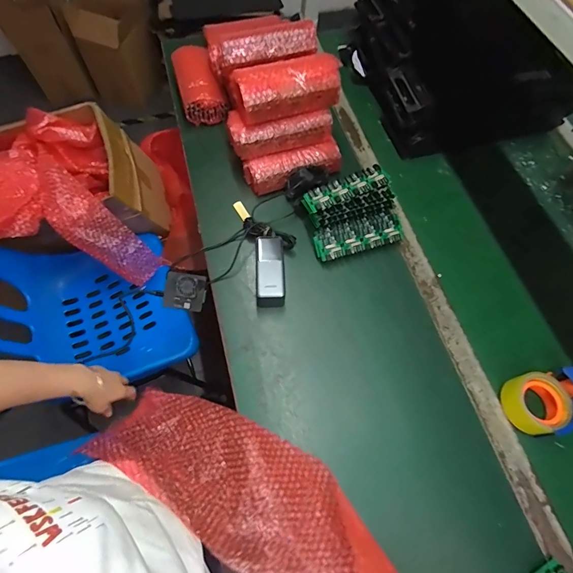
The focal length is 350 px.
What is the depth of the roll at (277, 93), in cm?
71.6
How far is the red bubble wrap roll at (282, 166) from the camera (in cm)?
78.6
